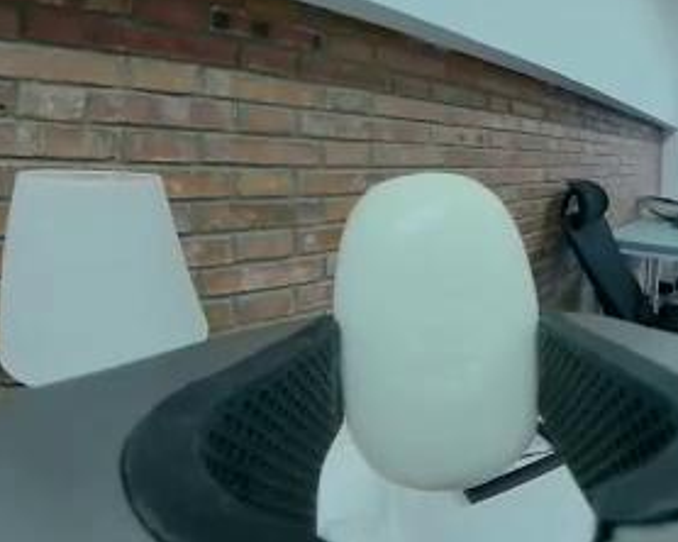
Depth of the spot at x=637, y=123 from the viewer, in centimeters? 168.5
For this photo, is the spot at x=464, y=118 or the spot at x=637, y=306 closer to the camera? spot at x=464, y=118
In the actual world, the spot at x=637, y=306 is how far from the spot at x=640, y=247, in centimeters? 39.9
